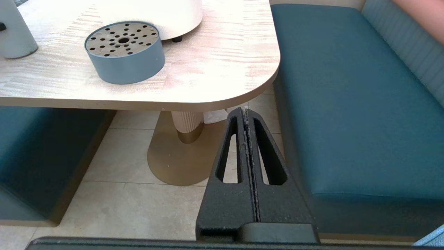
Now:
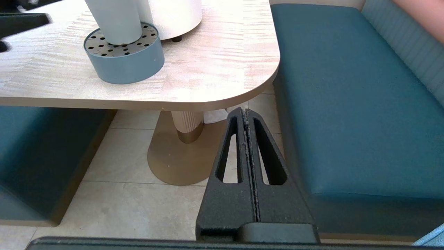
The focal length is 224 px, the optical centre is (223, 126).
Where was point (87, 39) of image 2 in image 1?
[88, 39]
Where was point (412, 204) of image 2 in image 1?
[412, 204]
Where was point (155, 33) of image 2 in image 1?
[155, 32]
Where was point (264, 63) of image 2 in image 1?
[264, 64]
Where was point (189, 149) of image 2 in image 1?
[189, 149]
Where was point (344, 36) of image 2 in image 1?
[344, 36]
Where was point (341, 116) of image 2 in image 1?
[341, 116]
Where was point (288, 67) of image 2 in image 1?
[288, 67]
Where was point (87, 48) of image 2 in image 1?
[88, 48]
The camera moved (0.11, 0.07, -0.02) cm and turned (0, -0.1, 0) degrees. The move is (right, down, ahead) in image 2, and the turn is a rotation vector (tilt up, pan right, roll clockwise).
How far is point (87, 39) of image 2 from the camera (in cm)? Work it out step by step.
Same point in image 1: (88, 39)
Lens distortion: small
Corrected for the turn = (88, 39) rotated by (0, 0.1, 0) degrees = (89, 39)
Shift in x = 89 - 87 = 2 px, too small to triangulate
Depth by eye ≈ 36.9 cm
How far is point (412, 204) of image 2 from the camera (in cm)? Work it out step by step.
Same point in image 1: (412, 204)
Lens distortion: small
Corrected for the turn = (412, 204) rotated by (0, 0.1, 0) degrees = (413, 204)
Shift in x = 413 - 412 = 1 px, too small to triangulate
Depth by eye ≈ 57.0 cm
